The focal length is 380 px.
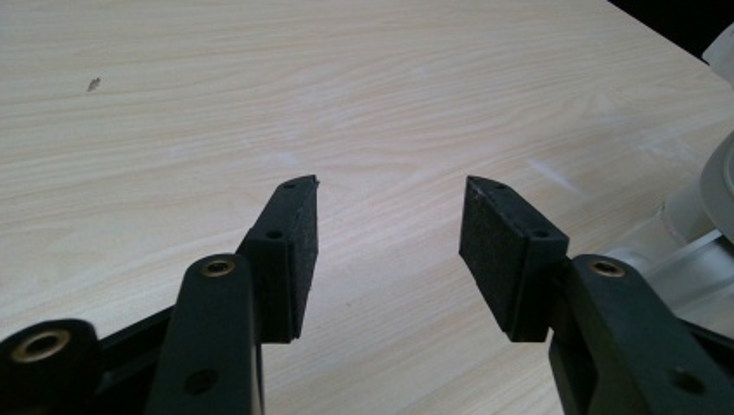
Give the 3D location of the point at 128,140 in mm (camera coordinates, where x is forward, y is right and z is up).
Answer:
(239, -153, 43)

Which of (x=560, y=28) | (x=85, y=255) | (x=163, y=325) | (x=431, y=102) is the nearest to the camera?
(x=163, y=325)

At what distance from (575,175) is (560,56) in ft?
0.663

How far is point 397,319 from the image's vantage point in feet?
0.666

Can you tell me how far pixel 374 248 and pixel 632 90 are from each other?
37.9 cm

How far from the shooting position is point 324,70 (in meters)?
0.326

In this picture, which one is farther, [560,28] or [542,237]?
[560,28]

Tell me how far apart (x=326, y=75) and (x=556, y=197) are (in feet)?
0.693

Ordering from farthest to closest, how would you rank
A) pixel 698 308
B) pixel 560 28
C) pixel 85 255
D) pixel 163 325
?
pixel 560 28 → pixel 85 255 → pixel 698 308 → pixel 163 325

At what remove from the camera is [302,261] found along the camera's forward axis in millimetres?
90

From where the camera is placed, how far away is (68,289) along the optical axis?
0.179m

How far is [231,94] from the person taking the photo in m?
0.284

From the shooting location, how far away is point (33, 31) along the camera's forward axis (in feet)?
0.926

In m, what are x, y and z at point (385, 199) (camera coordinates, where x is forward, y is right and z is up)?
(0.251, 0.012, 0.005)

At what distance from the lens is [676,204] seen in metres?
0.183

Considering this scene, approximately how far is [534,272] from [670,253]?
0.507 ft

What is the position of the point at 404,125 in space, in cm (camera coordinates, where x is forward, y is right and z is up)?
(30.1, 3.0, 6.6)

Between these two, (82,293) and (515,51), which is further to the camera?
(515,51)

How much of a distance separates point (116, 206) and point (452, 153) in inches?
8.93

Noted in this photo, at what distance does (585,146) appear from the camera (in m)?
0.334

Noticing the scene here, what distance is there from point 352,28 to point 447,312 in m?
0.296

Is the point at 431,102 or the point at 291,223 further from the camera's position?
the point at 431,102

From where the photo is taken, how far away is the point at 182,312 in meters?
0.062
